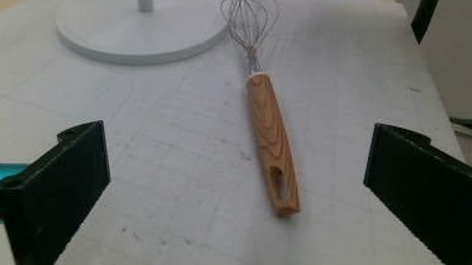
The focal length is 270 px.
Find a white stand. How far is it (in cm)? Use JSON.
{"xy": [157, 32], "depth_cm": 29.8}
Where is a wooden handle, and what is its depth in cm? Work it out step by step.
Pixel: (268, 125)
Endpoints: (258, 147), (287, 141)
Size in the image = √((287 - 258)² + (147 - 141)²) = 30 px
True size ≈ 2.1 cm
Distance from the camera = focal length · true size / size in the image = 270 · 2.1 / 30 = 18.9 cm
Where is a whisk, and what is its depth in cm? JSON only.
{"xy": [248, 16], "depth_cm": 36.4}
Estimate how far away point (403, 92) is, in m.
0.269
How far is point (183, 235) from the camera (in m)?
0.159
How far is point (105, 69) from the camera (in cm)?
26.4
